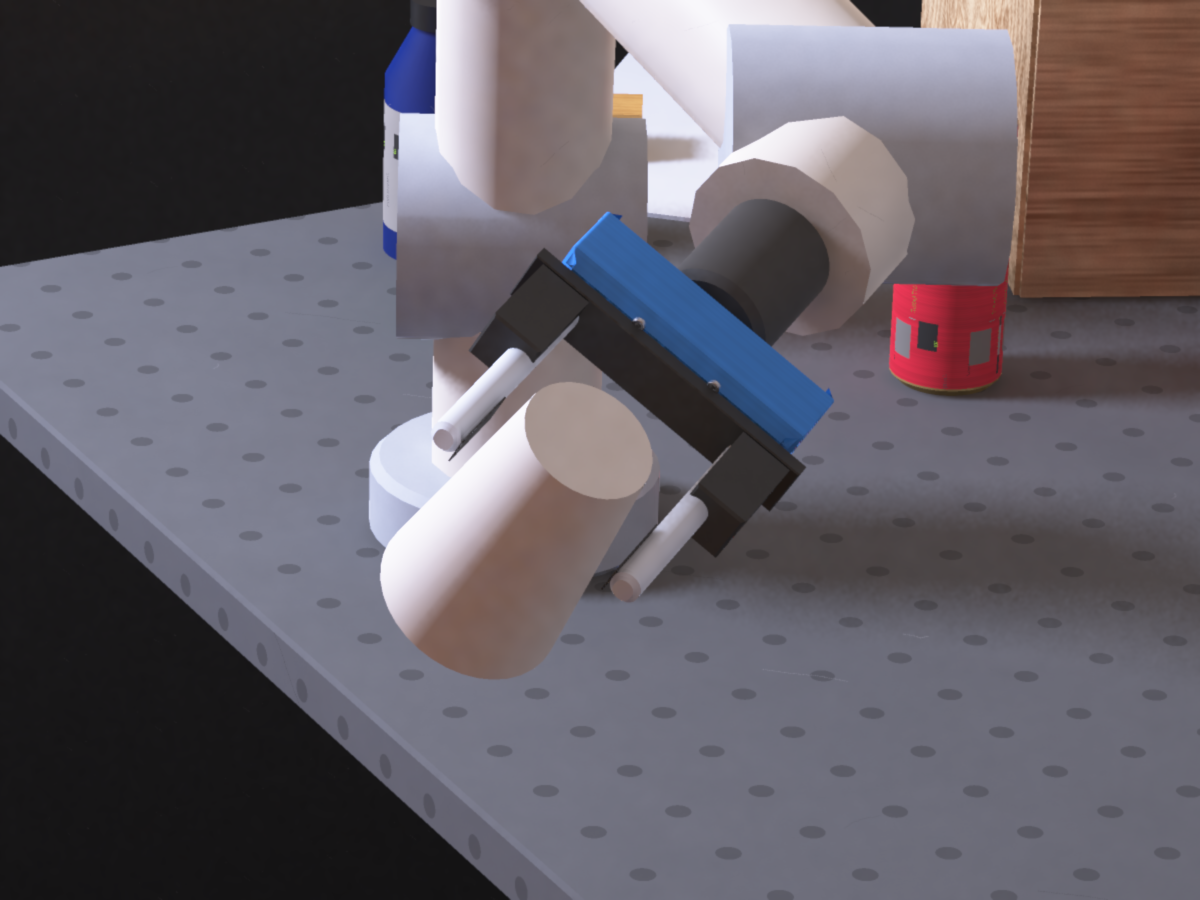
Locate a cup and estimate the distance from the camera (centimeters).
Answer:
[517, 533], 156.1 centimeters

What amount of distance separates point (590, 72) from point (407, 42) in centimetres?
40.0

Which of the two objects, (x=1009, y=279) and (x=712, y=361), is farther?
(x=1009, y=279)

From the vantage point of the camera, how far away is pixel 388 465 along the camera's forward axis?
6.709 feet

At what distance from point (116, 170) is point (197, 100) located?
0.205 feet

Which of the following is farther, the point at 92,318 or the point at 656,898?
the point at 92,318

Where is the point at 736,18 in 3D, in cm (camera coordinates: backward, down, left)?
(-177.7, -16.2, -5.1)

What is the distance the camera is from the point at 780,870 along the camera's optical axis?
1796mm

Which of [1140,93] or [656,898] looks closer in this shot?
[656,898]

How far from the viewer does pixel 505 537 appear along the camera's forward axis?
1564 mm

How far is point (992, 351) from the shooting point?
2220mm

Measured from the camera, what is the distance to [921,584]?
2.032m

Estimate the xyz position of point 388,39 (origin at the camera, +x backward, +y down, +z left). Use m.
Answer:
(-2.804, -0.243, 0.125)

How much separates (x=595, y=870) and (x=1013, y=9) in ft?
2.251

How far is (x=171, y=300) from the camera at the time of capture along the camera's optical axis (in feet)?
7.561

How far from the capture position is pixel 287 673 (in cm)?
197.1

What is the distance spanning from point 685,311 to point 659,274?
0.055 feet

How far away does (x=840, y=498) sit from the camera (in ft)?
6.931
